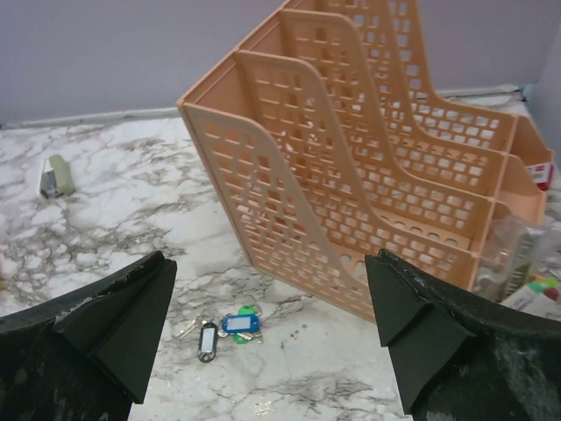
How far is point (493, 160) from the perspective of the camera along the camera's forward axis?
0.441 metres

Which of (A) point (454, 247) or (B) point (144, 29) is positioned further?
(B) point (144, 29)

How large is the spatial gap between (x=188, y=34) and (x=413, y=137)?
1.434 ft

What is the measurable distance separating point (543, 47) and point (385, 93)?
375mm

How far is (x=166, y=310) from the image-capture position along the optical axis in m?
0.140

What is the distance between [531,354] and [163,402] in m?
0.433

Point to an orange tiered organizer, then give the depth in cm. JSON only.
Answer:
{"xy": [351, 158], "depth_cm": 33.6}

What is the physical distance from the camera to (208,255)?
1.658 ft

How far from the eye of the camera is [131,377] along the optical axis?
0.355 feet

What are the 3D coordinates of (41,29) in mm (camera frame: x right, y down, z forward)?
(-448, -340, 629)

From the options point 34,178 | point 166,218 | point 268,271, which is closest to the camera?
point 268,271

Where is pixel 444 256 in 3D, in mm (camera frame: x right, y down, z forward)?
(179, 48, 379)

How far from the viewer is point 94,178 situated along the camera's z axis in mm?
642

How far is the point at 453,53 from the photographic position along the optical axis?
24.04 inches

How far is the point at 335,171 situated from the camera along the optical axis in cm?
37.0

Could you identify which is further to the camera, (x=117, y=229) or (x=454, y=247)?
(x=117, y=229)

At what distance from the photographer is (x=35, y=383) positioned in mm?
68

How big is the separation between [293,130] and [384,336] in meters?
0.254
